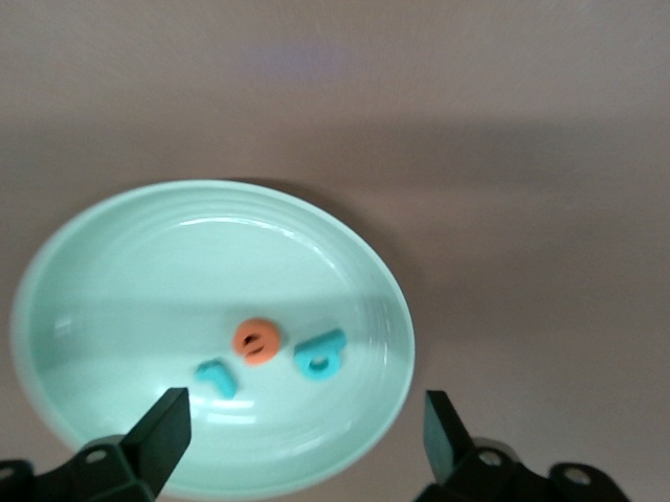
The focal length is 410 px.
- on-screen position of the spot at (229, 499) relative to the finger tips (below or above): below
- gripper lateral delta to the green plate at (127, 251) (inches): left 4
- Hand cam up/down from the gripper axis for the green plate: up
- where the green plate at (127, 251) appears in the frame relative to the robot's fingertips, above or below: above
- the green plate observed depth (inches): 8
